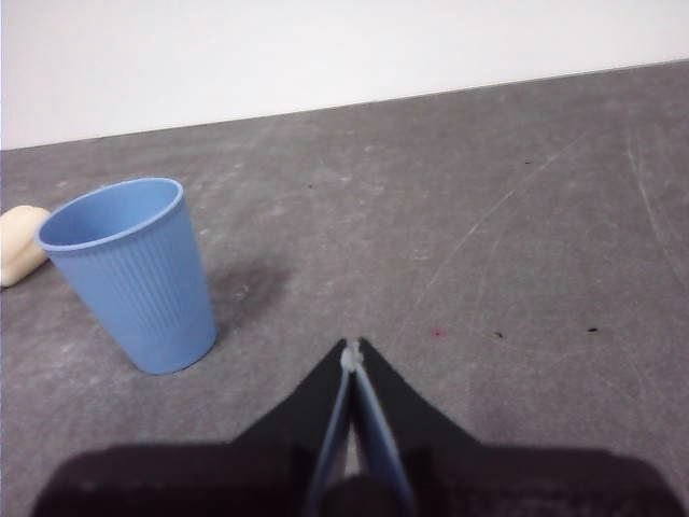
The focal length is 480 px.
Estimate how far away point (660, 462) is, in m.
0.212
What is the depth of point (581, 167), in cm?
44.4
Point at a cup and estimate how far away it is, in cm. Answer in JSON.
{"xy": [131, 276], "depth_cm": 27.1}
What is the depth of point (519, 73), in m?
0.678
